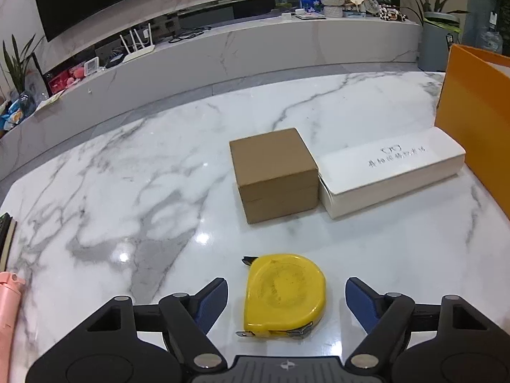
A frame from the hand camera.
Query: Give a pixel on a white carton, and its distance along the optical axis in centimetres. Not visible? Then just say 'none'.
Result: column 390, row 173, 19.0 cm
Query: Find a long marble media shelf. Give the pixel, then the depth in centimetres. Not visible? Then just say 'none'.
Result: column 251, row 48, 120.6 cm
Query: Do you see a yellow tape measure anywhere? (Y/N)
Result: Y.
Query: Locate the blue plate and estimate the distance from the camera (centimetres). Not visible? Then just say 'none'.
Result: none
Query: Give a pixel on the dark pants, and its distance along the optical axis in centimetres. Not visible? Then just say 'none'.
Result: none
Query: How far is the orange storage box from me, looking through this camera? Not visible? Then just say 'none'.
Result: Around 17.9 cm.
